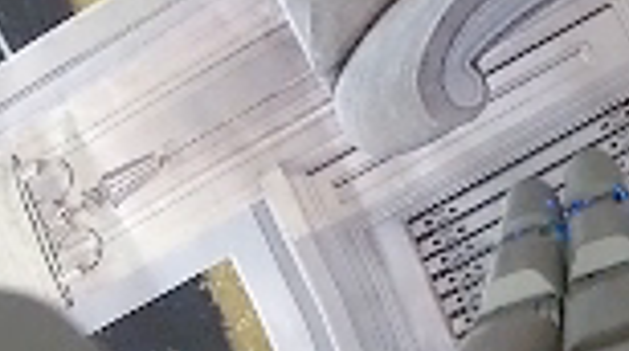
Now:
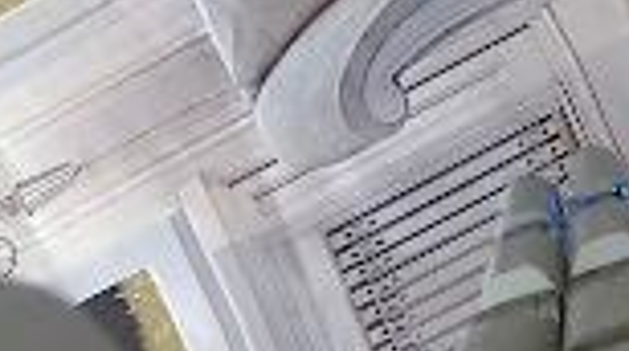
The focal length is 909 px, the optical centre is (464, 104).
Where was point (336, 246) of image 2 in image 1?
[417, 234]
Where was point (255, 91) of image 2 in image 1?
[333, 79]
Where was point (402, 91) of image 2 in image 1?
[481, 75]
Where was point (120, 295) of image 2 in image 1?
[203, 286]
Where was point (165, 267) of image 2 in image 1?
[247, 256]
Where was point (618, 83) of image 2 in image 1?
out of view
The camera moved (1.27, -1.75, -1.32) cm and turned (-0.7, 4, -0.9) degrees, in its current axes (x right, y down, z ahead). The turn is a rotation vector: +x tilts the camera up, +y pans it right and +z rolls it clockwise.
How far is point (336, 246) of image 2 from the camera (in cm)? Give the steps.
In image 1: (417, 234)
Lens distortion: small, but non-square pixels can throw off triangulation
Estimated depth: about 64.9 cm
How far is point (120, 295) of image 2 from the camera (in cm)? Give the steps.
In image 1: (203, 286)
Lens distortion: small, but non-square pixels can throw off triangulation
Estimated depth: about 65.5 cm
